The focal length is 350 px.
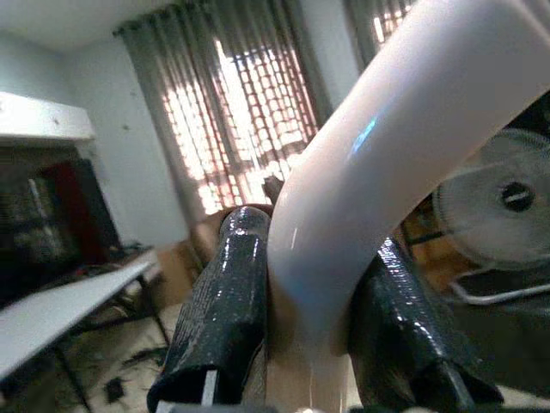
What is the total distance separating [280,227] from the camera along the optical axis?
0.067m

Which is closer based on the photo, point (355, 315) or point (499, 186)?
point (355, 315)

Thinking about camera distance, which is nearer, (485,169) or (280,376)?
(280,376)

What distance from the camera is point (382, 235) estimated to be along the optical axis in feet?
0.207

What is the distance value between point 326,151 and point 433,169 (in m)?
0.019

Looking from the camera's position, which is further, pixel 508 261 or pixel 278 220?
pixel 508 261

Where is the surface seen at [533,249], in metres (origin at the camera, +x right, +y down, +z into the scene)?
(0.743, 0.137, 1.004)

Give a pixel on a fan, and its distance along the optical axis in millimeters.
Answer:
(507, 201), 998 millimeters

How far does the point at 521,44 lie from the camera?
66mm

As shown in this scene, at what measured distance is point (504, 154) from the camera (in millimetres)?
1014

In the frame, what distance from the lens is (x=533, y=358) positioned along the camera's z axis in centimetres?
95.8

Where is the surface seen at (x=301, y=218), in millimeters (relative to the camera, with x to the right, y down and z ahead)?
(5, 3, 63)

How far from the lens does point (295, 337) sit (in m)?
0.070

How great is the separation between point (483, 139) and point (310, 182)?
0.113 ft

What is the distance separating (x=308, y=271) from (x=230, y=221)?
0.029 metres

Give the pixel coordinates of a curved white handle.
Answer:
(413, 111)

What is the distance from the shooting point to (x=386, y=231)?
0.063 metres

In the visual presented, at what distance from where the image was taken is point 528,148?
1.009 meters
